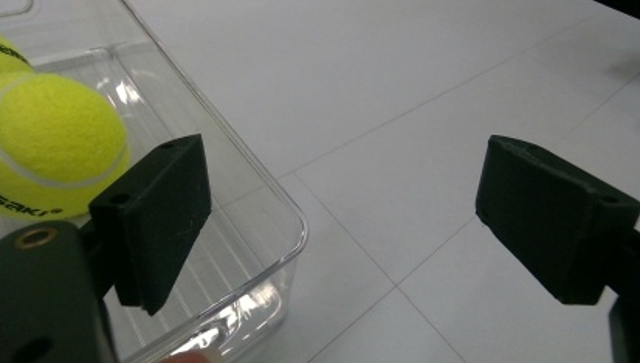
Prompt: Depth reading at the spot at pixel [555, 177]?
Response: about 7.2 cm

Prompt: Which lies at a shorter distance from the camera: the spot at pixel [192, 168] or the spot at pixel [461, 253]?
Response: the spot at pixel [192, 168]

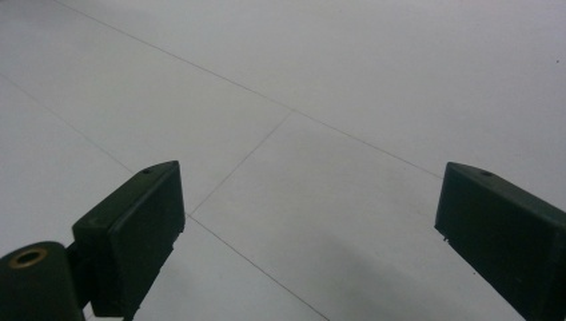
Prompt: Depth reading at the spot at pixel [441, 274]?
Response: about 12.5 cm

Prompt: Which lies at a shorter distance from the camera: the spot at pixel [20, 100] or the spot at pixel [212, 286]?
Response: the spot at pixel [212, 286]

